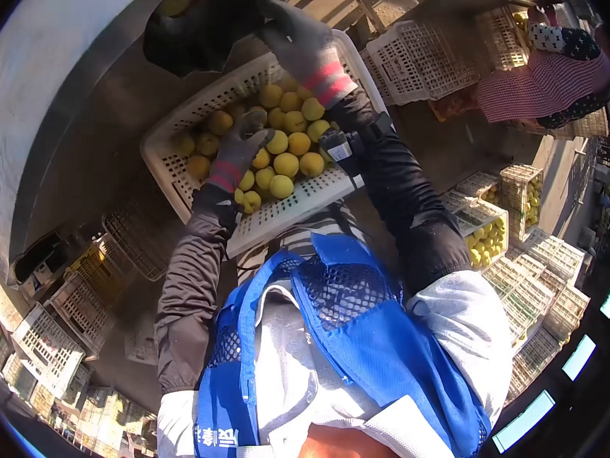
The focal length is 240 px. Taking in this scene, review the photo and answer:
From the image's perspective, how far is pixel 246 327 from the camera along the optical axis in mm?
224

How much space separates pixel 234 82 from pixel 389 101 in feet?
2.830

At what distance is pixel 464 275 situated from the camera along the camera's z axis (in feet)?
0.697

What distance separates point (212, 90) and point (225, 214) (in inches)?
10.99

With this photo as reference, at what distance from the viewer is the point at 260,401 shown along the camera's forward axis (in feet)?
0.544

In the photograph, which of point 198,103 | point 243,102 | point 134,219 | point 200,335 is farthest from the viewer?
point 134,219

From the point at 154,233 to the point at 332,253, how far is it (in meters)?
0.820

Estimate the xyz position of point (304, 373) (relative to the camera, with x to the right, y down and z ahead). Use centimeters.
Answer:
(-0.1, 13.0, 18.2)

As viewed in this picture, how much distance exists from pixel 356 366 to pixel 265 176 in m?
0.574

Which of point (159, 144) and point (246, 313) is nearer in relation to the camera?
point (246, 313)

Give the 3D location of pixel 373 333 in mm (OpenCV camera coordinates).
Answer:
(61, 94, 190)

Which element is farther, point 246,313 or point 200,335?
point 200,335

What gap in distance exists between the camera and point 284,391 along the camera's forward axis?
172 mm

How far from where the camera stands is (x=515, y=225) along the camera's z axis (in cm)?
117.7

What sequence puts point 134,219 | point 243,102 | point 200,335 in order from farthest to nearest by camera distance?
point 134,219
point 243,102
point 200,335

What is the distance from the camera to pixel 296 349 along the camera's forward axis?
0.692 ft

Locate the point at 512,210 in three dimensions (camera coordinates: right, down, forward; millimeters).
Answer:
(1473, -114, 1174)

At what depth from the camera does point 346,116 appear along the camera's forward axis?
272mm

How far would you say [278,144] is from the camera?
62.2 cm

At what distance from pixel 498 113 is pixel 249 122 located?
1043mm

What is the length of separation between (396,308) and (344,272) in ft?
0.235

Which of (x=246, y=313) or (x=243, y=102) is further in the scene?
(x=243, y=102)

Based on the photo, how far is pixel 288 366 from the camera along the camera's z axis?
19.5 centimetres
